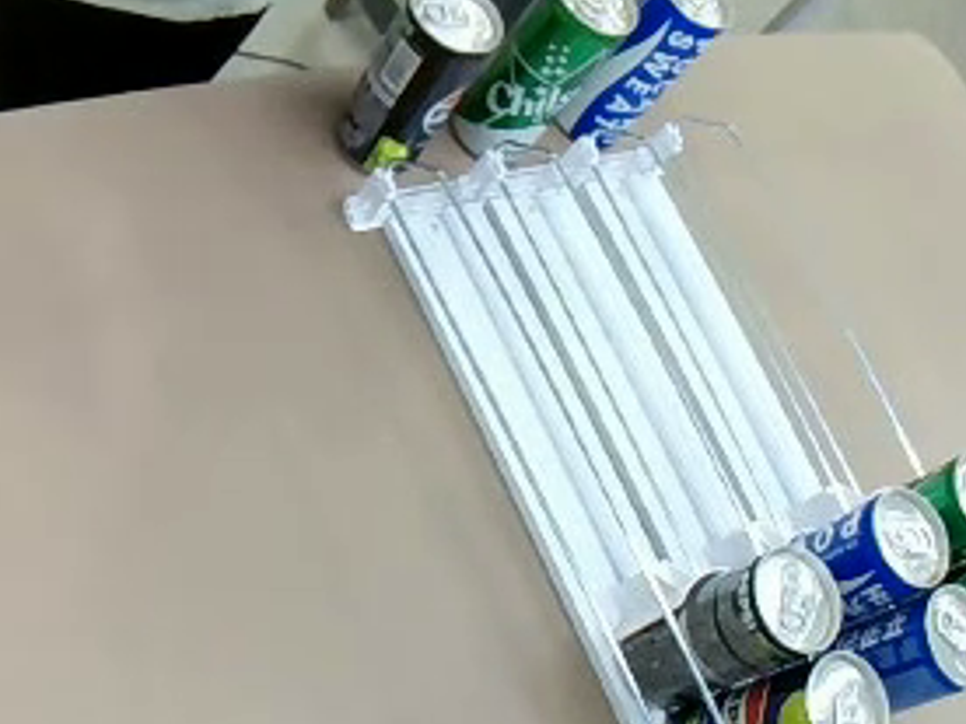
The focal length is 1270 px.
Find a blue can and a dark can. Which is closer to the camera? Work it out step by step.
Blue can: pixel (684, 12), depth ≈ 68.1 cm
Dark can: pixel (754, 617), depth ≈ 54.8 cm
Compare the depths: 54.8 < 68.1
Answer: dark can
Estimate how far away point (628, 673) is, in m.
0.65
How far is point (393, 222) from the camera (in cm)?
68.6
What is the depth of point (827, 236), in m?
0.86
